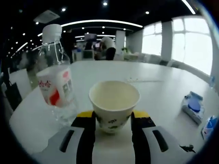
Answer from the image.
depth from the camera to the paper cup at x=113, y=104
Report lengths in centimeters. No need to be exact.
12 cm

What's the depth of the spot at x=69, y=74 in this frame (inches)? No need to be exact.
4 in

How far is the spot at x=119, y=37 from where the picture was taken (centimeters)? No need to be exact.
492 cm

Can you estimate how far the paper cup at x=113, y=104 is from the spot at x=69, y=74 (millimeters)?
88 mm

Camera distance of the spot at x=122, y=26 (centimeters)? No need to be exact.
409 cm

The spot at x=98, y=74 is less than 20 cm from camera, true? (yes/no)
no

